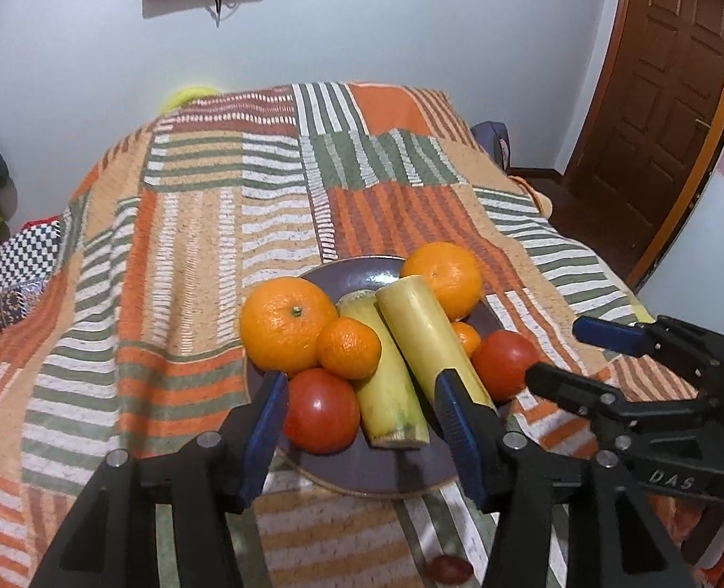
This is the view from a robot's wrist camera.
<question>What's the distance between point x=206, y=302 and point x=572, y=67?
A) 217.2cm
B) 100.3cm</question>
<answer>A)</answer>
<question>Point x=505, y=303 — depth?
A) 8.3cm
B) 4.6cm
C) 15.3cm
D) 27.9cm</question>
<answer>D)</answer>
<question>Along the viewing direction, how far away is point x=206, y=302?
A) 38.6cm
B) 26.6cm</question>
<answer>B)</answer>
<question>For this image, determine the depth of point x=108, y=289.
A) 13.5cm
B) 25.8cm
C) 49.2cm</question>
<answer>B)</answer>
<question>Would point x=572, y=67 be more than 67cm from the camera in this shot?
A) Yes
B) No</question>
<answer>A)</answer>
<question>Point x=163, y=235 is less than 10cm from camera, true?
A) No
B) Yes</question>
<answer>A)</answer>
